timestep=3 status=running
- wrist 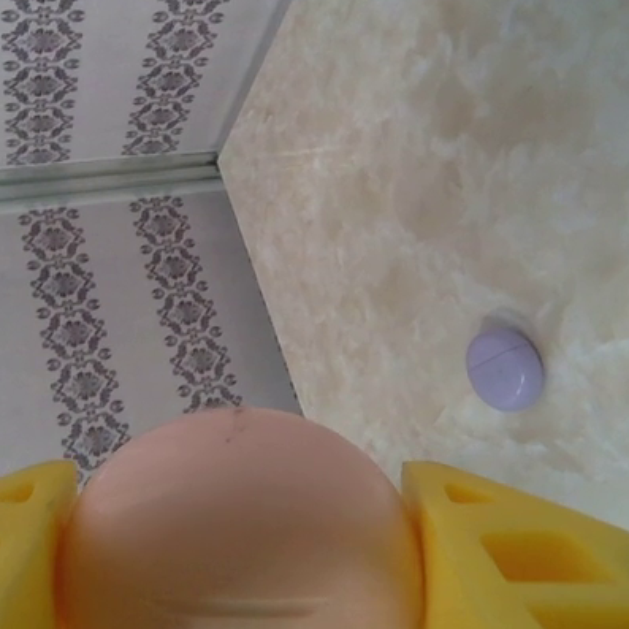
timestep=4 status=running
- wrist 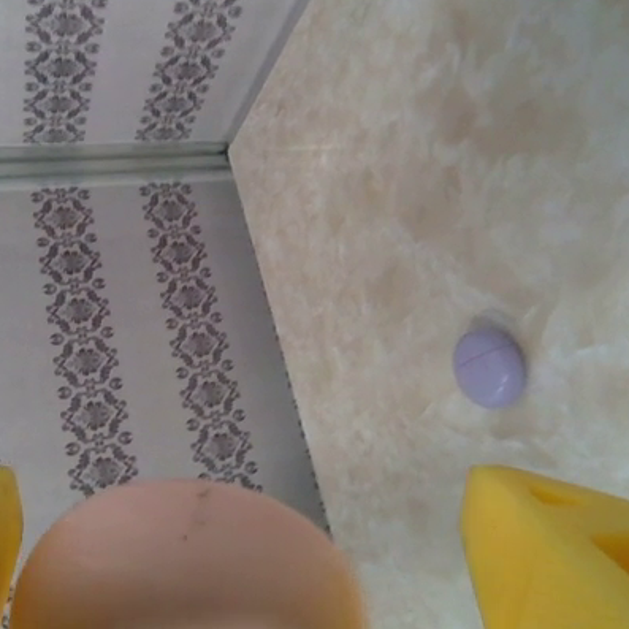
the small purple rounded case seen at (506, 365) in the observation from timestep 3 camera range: 14 in.
